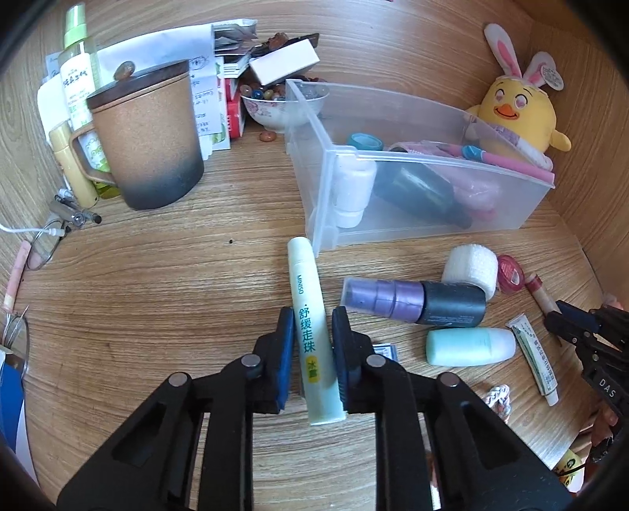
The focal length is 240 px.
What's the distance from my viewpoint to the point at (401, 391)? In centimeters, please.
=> Looks like 6.0cm.
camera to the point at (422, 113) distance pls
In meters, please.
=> Estimated at 0.236m.
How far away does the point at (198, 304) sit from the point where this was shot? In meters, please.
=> That's 0.130m.
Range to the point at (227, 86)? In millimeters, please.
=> Maybe 185mm.
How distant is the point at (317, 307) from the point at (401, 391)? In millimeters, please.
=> My estimate is 65mm.
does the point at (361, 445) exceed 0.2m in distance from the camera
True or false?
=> False
